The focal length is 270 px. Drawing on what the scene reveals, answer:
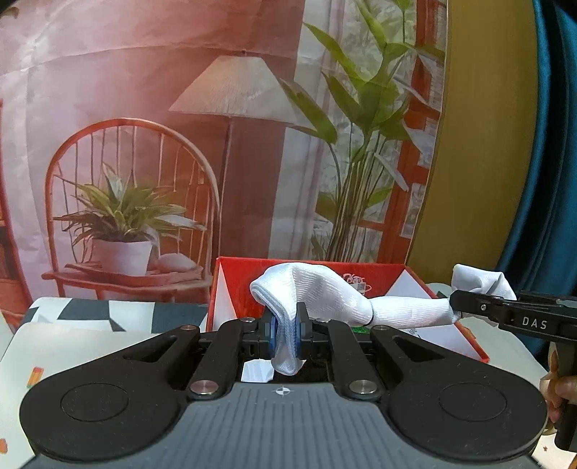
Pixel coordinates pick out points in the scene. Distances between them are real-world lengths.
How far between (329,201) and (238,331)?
1.690ft

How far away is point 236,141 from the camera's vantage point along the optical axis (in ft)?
1.566

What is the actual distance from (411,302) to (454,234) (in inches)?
23.09

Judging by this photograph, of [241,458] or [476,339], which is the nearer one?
[241,458]

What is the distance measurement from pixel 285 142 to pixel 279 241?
0.217 m

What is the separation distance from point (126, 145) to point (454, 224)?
79.3 cm

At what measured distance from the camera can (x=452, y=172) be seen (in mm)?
581

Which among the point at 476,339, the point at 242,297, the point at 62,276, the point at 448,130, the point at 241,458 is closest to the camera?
the point at 241,458

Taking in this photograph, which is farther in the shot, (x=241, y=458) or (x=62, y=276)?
(x=62, y=276)

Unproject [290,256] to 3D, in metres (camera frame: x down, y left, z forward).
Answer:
(0.030, -0.016, 0.624)

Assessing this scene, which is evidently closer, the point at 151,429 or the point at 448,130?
the point at 151,429

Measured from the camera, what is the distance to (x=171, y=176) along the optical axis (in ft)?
1.556

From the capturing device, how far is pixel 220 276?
345mm

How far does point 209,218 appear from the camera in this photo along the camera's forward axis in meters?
0.534

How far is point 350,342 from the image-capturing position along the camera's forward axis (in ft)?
0.276

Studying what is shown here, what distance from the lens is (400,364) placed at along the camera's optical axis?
0.067m

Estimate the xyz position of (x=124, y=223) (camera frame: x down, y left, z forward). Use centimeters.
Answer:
(-4.1, 32.8, 48.5)

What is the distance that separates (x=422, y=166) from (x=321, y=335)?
2.092ft

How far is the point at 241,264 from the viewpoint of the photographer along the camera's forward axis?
37.5 cm

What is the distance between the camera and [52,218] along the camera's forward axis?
42.6 centimetres

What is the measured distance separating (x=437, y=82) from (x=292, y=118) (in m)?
0.396

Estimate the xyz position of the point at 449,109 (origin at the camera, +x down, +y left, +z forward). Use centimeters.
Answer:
(-34.0, -42.1, 52.5)

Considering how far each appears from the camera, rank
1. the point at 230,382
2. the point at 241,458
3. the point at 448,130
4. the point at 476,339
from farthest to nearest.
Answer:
the point at 448,130
the point at 476,339
the point at 230,382
the point at 241,458
